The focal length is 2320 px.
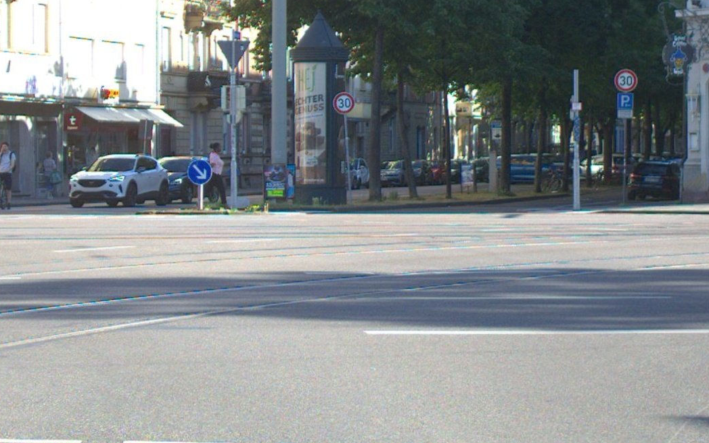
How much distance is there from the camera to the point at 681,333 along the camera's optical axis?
685 inches

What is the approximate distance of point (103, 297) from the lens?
2027 cm

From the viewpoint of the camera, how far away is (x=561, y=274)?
23690 mm

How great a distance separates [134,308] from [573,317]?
11.7ft

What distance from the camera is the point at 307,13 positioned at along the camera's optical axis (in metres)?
69.7

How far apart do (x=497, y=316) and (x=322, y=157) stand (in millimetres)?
46746

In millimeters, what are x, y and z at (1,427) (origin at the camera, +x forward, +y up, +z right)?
(11459, -1014, -1750)

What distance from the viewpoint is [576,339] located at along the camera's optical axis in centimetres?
1684

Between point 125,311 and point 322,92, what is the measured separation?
46.6 m

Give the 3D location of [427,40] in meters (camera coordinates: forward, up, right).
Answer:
(74.52, 5.78, 2.37)

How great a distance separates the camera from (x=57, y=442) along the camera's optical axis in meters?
10.9

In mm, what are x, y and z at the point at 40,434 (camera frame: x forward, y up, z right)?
(11189, -1023, -1518)

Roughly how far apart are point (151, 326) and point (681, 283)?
6.97 m

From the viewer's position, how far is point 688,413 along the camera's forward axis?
12.6 metres

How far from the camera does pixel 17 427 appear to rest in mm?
11491

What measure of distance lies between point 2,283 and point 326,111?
1704 inches

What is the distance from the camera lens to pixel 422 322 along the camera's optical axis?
17.9 m
